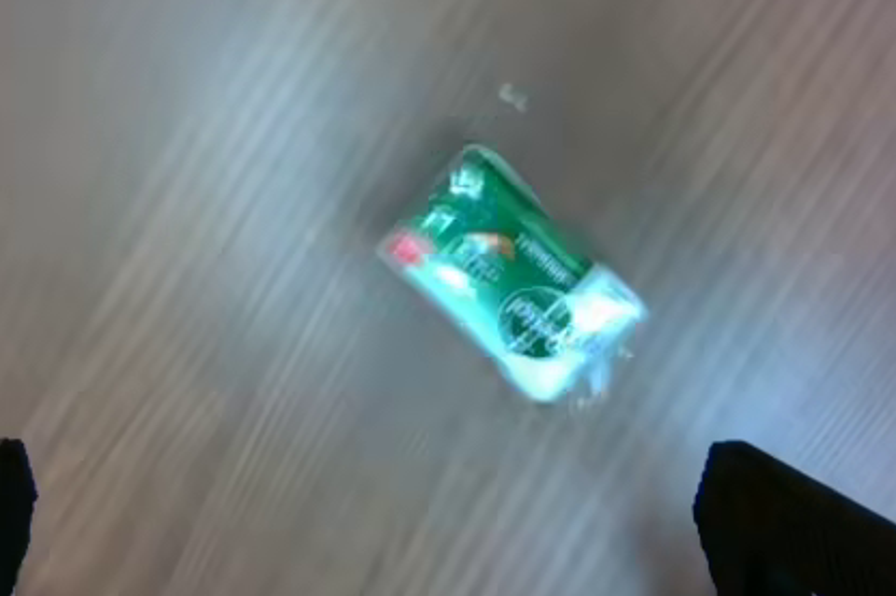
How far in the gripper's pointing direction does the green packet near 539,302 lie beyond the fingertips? ~152 mm
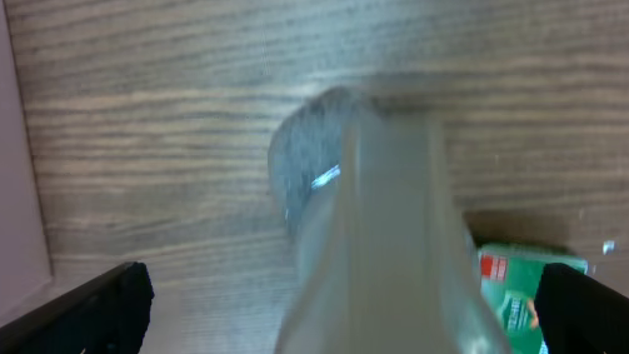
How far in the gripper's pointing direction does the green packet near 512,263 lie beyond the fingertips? ~81 mm
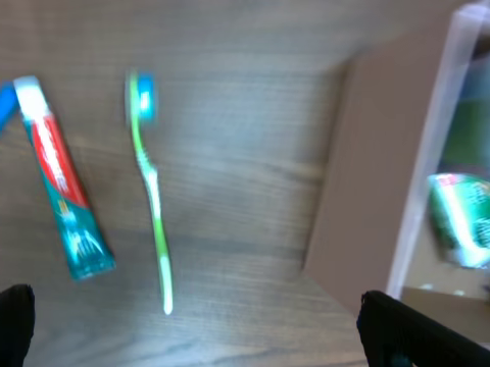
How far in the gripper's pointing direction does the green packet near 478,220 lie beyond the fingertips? ~153 mm
